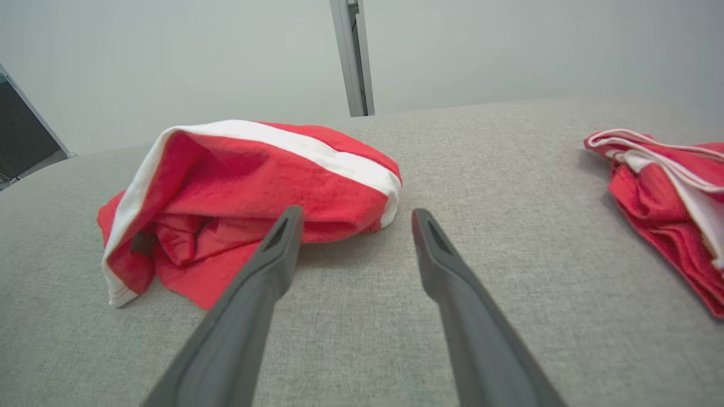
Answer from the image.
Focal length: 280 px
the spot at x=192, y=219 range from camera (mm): 177
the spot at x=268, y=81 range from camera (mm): 680
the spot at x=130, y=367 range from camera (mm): 154
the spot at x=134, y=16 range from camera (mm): 615
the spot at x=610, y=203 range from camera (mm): 194
